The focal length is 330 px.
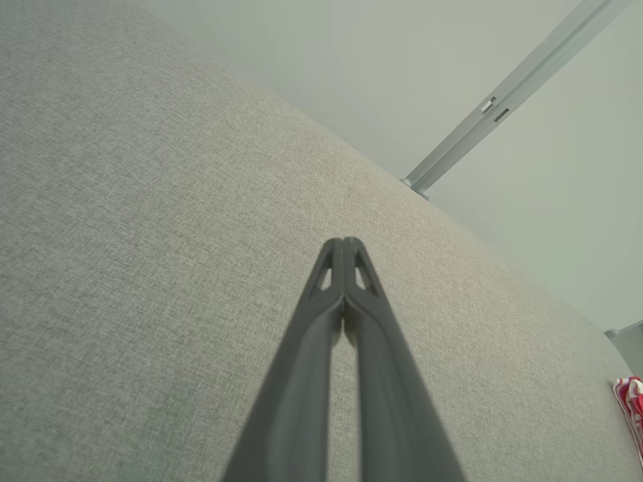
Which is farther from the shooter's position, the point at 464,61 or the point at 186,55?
the point at 464,61

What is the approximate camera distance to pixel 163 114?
0.25 m

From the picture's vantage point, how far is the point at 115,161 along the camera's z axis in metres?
0.20

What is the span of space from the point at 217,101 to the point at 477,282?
0.34 metres

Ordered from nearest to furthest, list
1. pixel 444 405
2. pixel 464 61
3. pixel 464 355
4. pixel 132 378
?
pixel 132 378, pixel 444 405, pixel 464 355, pixel 464 61

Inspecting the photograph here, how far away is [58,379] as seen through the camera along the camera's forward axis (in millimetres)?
133

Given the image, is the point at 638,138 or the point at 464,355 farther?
the point at 638,138

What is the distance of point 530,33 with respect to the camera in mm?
509

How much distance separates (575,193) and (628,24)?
1.138ft

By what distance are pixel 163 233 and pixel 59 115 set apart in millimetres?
100

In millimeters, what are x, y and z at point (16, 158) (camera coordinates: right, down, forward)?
(-160, -43, 169)

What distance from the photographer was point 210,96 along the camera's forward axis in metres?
0.29

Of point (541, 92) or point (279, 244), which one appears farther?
point (541, 92)

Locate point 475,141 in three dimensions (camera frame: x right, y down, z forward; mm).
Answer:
(319, -205, 651)

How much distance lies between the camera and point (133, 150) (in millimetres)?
212

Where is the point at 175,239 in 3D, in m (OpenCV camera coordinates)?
(-0.085, -0.001, 0.193)

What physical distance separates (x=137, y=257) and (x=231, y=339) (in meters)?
0.07

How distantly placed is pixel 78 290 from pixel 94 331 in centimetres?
2.1

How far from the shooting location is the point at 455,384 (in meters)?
0.25

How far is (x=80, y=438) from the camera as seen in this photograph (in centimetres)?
12.7

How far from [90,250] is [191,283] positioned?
0.05 metres

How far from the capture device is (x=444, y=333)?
0.28 meters

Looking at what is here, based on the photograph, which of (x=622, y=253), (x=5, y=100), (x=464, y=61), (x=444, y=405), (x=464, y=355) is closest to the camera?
(x=5, y=100)
